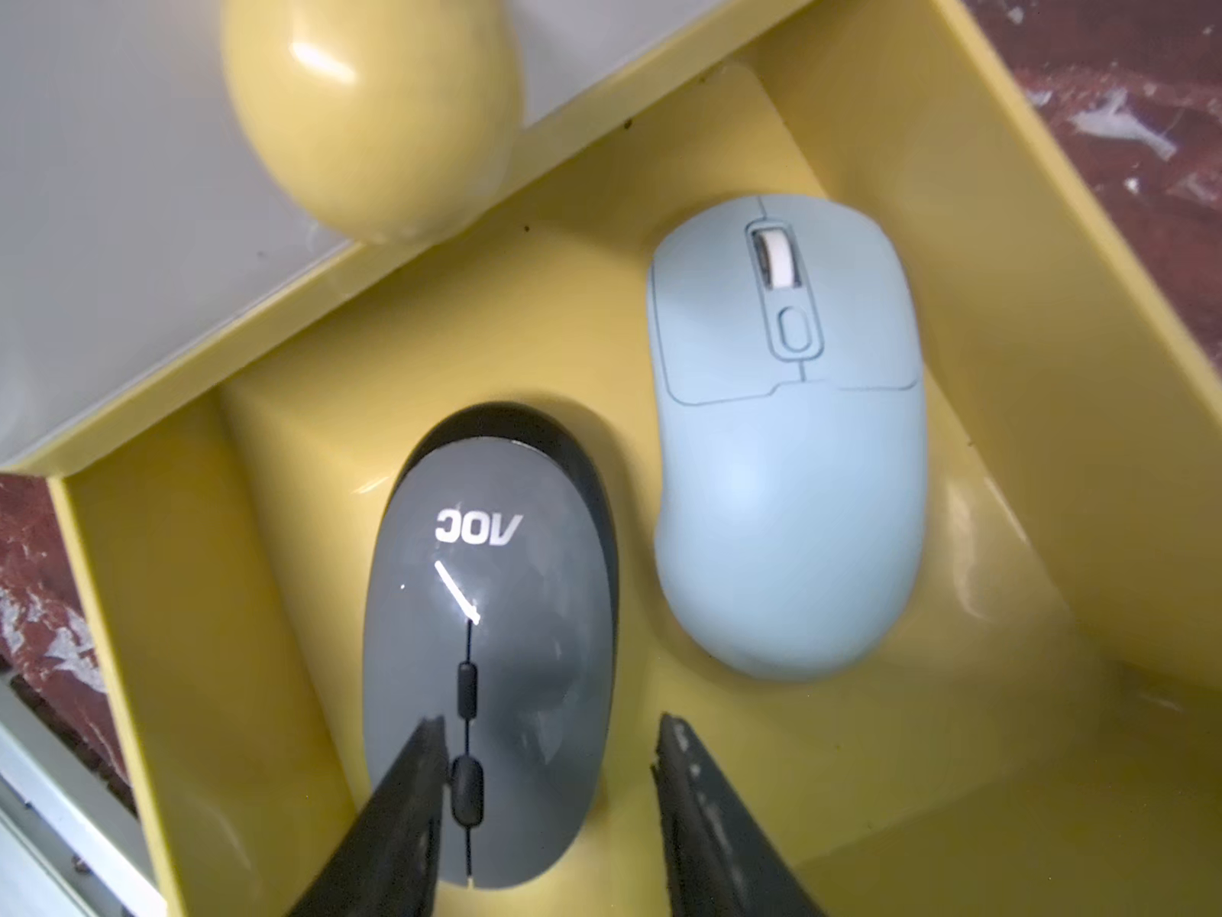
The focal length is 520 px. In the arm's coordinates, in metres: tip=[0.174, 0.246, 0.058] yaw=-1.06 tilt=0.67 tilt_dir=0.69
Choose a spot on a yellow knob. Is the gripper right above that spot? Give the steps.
Yellow knob: pixel (376, 90)
Where the gripper would land: (560, 728)
Error right in the image ≈ -0.009 m
Error up in the image ≈ 0.075 m
Image right, in the arm's axes = (cos(yaw), sin(yaw)) = (cos(-1.06), sin(-1.06)) = (0.489, -0.872)
Image up, in the arm's axes = (-sin(yaw), cos(yaw)) = (0.872, 0.489)
Move = error right · image right + error up · image up = -0.009 · (0.489, -0.872) + 0.075 · (0.872, 0.489) = (0.061, 0.045) m
Target = tip + move = (0.174, 0.246) + (0.061, 0.045) = (0.235, 0.291) m
Length of the move = √(0.061² + 0.045²) = 0.076 m
Lined up (within 0.02 m)? 0.076 ≥ 0.02, so no
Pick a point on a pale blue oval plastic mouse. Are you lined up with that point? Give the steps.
Pale blue oval plastic mouse: pixel (783, 335)
Where the gripper would land: (560, 728)
Error right in the image ≈ 0.048 m
Error up in the image ≈ 0.076 m
Image right, in the arm's axes = (cos(yaw), sin(yaw)) = (cos(-1.06), sin(-1.06)) = (0.489, -0.872)
Image up, in the arm's axes = (-sin(yaw), cos(yaw)) = (0.872, 0.489)
Move = error right · image right + error up · image up = 0.048 · (0.489, -0.872) + 0.076 · (0.872, 0.489) = (0.090, -0.005) m
Target = tip + move = (0.174, 0.246) + (0.090, -0.005) = (0.264, 0.241) m
Length of the move = √(0.090² + (-0.005)²) = 0.090 m
Lined up (within 0.02 m)? 0.090 ≥ 0.02, so no
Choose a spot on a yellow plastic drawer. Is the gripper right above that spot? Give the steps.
Yellow plastic drawer: pixel (992, 772)
Where the gripper would land: (560, 728)
Error right in the image ≈ 0.103 m
Error up in the image ≈ -0.015 m
Image right, in the arm's axes = (cos(yaw), sin(yaw)) = (cos(-1.06), sin(-1.06)) = (0.489, -0.872)
Image up, in the arm's axes = (-sin(yaw), cos(yaw)) = (0.872, 0.489)
Move = error right · image right + error up · image up = 0.103 · (0.489, -0.872) + (-0.015) · (0.872, 0.489) = (0.037, -0.097) m
Target = tip + move = (0.174, 0.246) + (0.037, -0.097) = (0.211, 0.149) m
Length of the move = √(0.037² + (-0.097)²) = 0.104 m
Lined up (within 0.02 m)? 0.104 ≥ 0.02, so no
